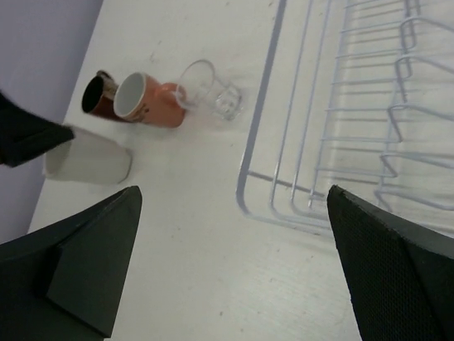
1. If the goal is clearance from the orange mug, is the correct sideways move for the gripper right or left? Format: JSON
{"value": "right"}
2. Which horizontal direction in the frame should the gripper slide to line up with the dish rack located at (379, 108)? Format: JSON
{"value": "right"}
